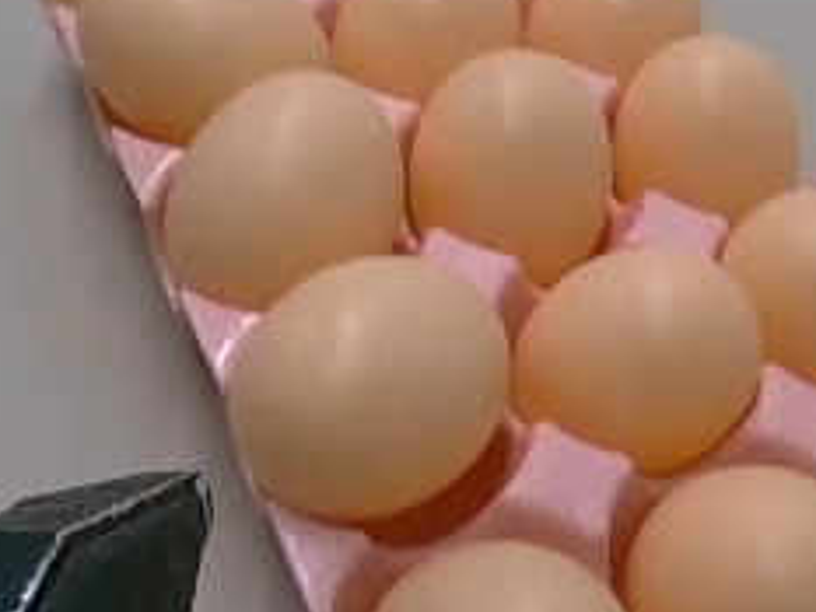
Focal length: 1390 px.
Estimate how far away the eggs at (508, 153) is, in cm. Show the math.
Real size ~ 4.0 cm
Opposite edges: (420, 113), (611, 200)
Apparent size = sqrt((611 - 420)**2 + (200 - 113)**2) = 210 px
Depth = focal length * real size / apparent size = 1390 * 4.0 / 210 = 26.5 cm
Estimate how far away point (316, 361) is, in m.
0.21
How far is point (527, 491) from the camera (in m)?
0.22
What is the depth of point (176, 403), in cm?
26.6
